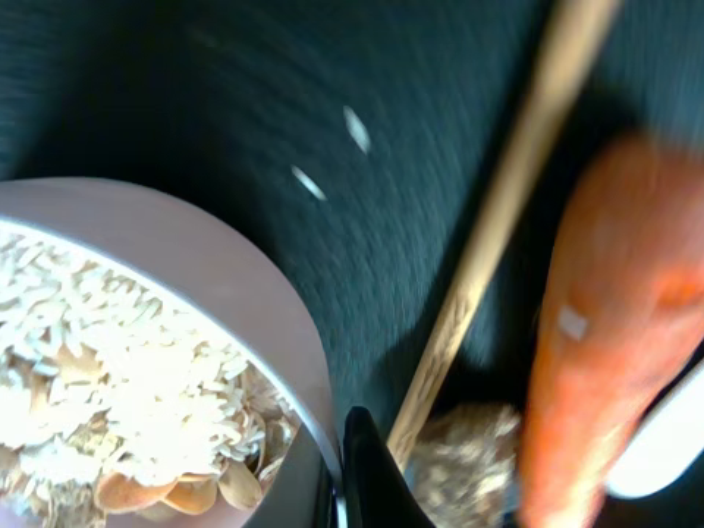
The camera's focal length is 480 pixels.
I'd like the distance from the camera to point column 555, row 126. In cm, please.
Roughly 10 cm
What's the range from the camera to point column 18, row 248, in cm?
Roughly 10 cm
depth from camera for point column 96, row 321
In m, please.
Roughly 0.11 m
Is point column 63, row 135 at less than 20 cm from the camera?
Yes
